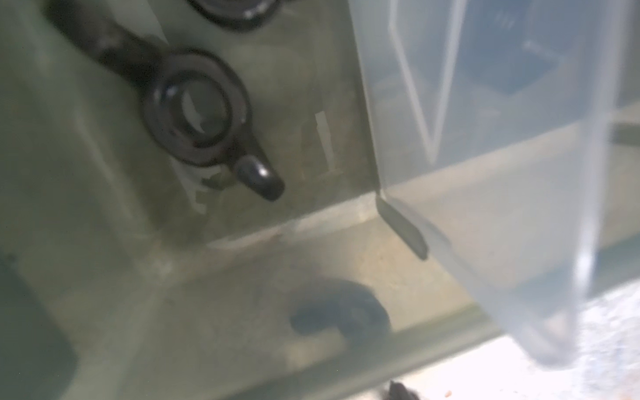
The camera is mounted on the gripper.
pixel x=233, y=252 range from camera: 7.8 centimeters
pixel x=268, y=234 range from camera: 8.0 centimeters
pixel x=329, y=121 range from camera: 7.4 centimeters
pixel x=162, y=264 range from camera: 7.5 centimeters
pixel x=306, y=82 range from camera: 7.1 centimeters
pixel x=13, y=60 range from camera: 5.8 centimeters
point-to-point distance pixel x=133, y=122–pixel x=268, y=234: 3.7 centimeters
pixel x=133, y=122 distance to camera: 6.8 centimeters
